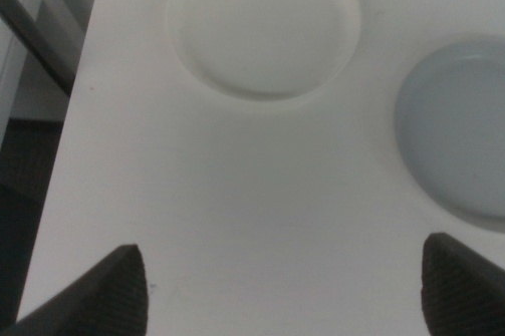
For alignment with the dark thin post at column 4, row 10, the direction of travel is left.
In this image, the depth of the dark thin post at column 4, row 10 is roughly 14 inches.
